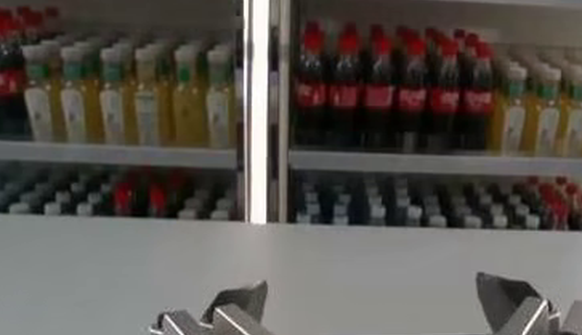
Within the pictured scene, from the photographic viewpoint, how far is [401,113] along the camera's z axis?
3.624 feet

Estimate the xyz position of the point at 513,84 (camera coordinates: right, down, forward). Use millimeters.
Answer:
(466, -175, 1061)

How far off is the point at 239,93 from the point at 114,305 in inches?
23.48

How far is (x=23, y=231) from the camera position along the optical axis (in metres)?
0.592

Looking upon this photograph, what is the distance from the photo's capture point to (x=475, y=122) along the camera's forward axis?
109.8cm

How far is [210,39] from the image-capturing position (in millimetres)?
1302

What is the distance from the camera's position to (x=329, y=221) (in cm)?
120.9

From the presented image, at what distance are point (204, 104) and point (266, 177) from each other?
0.218 m

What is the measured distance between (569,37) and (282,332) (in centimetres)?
130.3

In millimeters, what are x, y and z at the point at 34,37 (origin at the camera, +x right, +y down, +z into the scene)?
(-535, -274, 1206)

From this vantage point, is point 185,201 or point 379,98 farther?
point 185,201

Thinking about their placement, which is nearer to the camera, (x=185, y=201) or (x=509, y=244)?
(x=509, y=244)

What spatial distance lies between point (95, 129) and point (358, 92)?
0.552 m

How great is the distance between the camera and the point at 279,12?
1.005m

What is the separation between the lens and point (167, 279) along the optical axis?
1.630 feet

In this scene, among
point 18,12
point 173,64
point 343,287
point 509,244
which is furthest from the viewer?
point 18,12

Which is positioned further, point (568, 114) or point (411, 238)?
point (568, 114)

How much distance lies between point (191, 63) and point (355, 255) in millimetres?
708

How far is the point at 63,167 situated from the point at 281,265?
108.2cm

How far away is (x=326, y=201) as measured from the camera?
1276mm

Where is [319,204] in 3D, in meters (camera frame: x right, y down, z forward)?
(0.073, 0.088, 1.270)

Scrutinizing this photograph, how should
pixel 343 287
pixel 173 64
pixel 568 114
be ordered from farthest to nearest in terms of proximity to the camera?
pixel 173 64, pixel 568 114, pixel 343 287

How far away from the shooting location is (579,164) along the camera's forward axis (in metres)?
1.072
